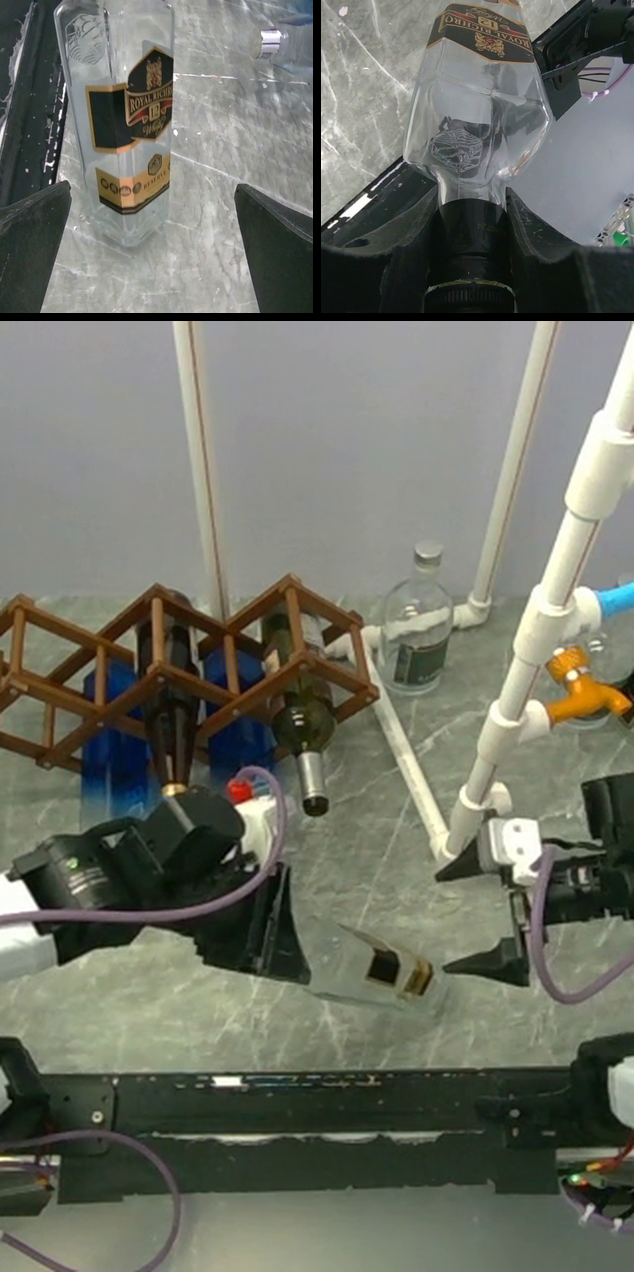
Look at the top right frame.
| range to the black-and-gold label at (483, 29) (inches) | 6.0 |
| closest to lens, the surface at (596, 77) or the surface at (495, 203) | surface at (495, 203) |
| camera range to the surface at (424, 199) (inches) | 4.7 |
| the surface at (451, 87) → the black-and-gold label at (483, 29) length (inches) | 2.1 |
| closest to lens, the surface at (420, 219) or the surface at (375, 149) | surface at (420, 219) |
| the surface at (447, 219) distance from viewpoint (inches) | 4.2 |
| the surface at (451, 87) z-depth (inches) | 4.8 |
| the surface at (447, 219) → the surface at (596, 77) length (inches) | 17.2 |
